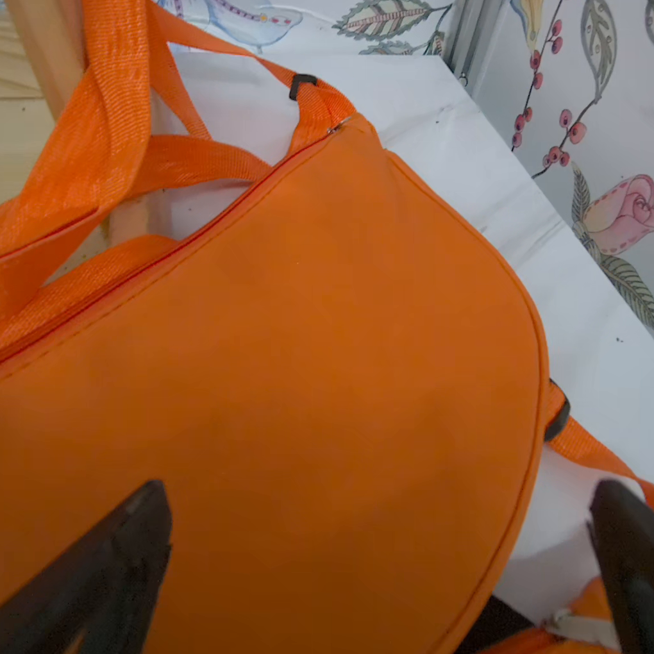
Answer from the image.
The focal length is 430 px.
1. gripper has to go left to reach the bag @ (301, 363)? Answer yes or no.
yes
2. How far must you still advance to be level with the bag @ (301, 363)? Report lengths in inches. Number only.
2.9
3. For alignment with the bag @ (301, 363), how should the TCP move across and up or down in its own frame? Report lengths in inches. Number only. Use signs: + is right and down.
(-1.3, 0.8)
